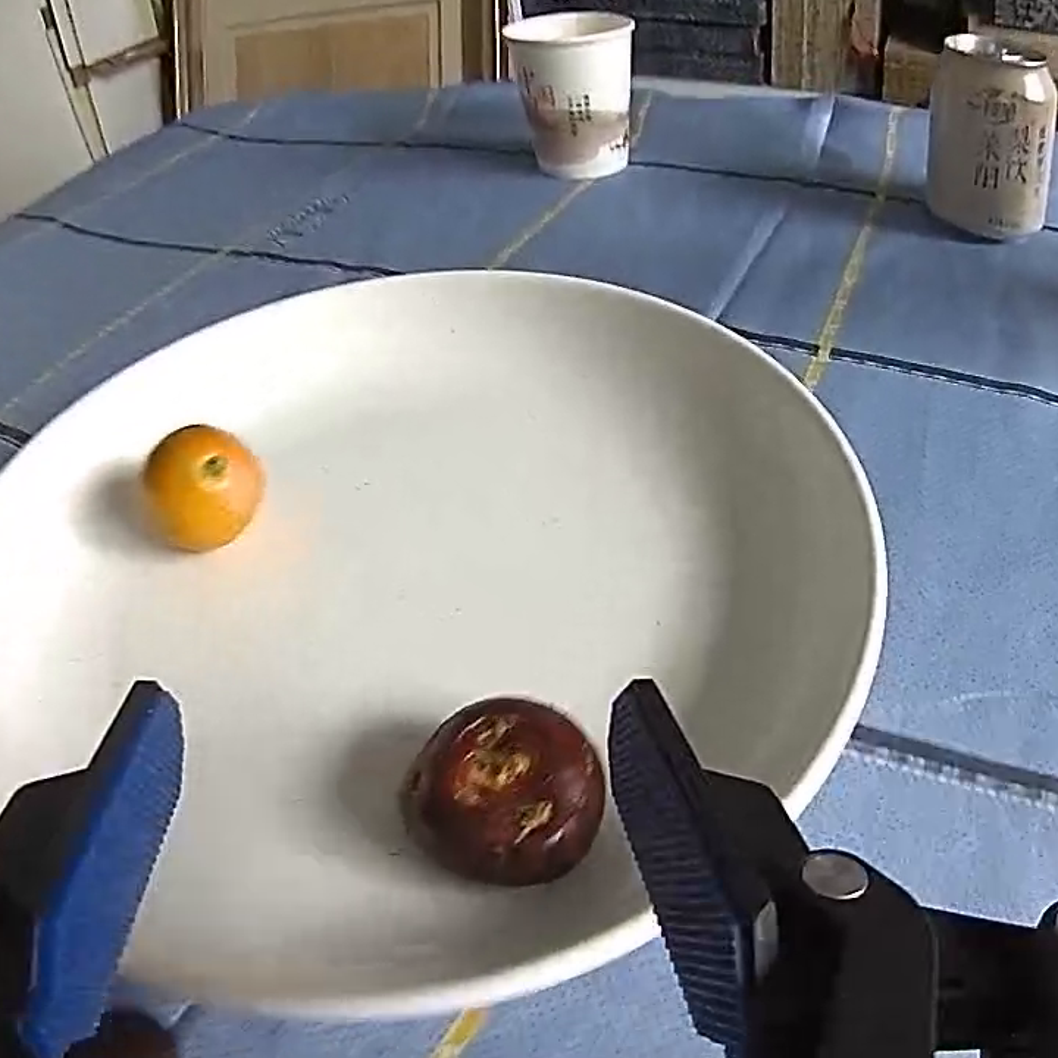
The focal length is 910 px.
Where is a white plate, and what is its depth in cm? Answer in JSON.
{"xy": [542, 381], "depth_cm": 30.2}
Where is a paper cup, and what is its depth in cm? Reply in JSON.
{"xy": [575, 94], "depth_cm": 44.5}
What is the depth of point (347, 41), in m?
1.336
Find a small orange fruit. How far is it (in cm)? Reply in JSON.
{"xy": [200, 488], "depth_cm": 26.3}
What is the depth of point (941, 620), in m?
0.211
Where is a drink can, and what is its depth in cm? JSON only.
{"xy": [994, 138], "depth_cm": 32.7}
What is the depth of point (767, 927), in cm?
7.1
